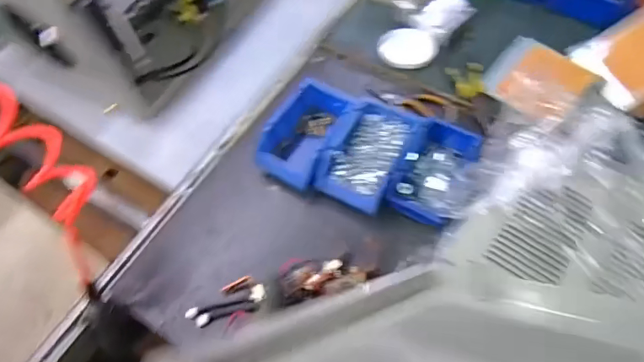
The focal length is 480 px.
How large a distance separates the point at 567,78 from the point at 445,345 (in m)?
0.615

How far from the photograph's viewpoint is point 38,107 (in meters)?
0.968

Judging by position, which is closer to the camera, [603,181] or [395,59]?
[603,181]

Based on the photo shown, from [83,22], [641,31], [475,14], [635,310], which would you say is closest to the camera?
[635,310]

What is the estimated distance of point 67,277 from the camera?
0.804 m

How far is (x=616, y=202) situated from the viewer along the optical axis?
623mm

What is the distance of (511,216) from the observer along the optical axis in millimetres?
675

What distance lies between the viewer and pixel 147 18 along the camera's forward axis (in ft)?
3.304

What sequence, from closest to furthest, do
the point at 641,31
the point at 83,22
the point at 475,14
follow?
1. the point at 83,22
2. the point at 641,31
3. the point at 475,14

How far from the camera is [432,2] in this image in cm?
93.3

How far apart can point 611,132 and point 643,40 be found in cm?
34.2

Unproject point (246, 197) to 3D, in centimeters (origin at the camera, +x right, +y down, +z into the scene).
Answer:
(-13.1, 2.9, 83.0)

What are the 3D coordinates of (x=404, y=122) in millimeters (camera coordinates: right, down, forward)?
(143, -101, 828)

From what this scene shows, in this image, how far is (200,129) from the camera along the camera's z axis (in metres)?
0.984

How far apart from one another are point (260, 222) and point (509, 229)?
39.5 cm

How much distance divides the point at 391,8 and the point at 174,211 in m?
0.570

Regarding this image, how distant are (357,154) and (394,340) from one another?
38.2 centimetres

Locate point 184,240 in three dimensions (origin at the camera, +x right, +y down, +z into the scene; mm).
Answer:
(-235, 100, 816)

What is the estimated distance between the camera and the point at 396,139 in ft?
2.705

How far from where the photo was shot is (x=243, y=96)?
1.037 meters

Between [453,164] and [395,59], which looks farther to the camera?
[395,59]

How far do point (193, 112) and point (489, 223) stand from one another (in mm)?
609
